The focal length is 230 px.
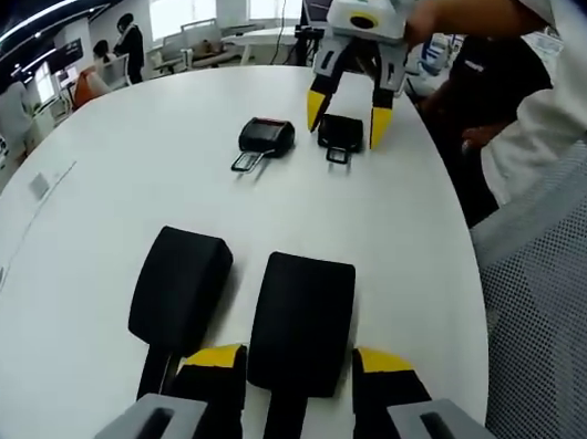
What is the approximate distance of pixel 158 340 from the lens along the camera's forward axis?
0.100m

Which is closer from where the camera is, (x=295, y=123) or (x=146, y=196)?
(x=146, y=196)

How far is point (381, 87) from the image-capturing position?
20.8 centimetres

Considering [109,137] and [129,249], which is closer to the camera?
[129,249]

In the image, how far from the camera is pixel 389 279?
151 millimetres

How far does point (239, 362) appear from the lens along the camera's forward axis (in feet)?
0.285

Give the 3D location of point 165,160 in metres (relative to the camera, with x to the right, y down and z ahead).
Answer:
(-0.148, -0.070, 0.238)

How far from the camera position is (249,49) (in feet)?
5.298

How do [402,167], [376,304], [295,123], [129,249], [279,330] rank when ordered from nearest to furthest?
[279,330], [376,304], [129,249], [402,167], [295,123]

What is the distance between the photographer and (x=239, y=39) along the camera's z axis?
1554mm

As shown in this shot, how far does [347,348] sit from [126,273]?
16.9 cm

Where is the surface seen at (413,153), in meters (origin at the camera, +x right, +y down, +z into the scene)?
(0.149, -0.085, 0.258)

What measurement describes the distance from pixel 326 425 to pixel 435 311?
4.14 inches

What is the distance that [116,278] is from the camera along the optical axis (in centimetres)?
14.3

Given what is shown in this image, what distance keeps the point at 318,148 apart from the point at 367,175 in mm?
63

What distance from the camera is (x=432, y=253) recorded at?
0.540 feet

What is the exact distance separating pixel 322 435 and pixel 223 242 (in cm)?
12.9

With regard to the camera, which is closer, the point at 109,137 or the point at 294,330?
the point at 294,330

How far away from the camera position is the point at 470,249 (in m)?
0.168

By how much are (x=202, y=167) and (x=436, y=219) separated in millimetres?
236

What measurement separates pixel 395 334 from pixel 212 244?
0.127 m

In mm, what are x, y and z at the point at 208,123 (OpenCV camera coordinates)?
(-118, -136, 294)

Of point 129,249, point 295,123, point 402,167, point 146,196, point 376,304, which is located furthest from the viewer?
point 295,123
